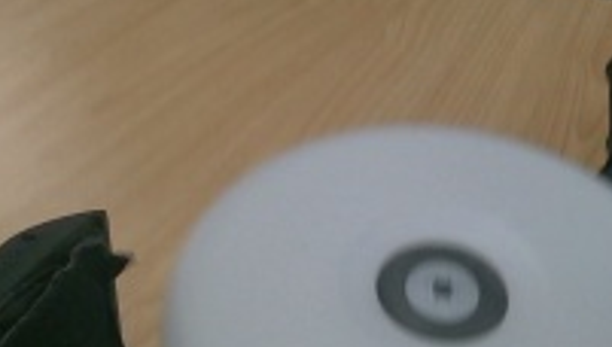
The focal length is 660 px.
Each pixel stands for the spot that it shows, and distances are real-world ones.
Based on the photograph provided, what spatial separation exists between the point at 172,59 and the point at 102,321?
309 mm

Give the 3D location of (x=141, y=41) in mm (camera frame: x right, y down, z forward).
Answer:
(-95, -77, 393)

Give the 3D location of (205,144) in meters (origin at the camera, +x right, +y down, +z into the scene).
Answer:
(-0.047, -0.014, 0.319)

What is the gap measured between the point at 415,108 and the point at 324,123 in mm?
50

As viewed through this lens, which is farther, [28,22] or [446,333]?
[28,22]

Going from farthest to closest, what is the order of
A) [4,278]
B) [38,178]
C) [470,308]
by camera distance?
[38,178], [470,308], [4,278]

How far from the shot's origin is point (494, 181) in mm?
114

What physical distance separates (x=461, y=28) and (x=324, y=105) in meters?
0.123

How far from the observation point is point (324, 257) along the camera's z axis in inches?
3.95

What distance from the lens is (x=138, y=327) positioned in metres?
0.237

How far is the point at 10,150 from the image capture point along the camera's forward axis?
31.3 cm

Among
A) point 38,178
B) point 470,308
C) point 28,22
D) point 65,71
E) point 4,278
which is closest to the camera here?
point 4,278

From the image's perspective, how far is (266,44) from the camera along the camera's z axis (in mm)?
392

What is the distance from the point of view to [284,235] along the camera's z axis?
0.103m

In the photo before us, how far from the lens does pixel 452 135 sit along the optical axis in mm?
124

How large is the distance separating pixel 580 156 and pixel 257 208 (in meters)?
0.251

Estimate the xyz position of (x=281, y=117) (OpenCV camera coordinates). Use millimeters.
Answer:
(-12, -28, 337)

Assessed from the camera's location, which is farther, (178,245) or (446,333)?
(178,245)

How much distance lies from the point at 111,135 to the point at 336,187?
23.3 cm

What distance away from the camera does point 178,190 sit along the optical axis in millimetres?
293

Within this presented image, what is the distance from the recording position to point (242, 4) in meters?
0.429

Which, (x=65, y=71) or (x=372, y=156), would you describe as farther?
(x=65, y=71)

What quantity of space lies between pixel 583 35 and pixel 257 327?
1.245 ft
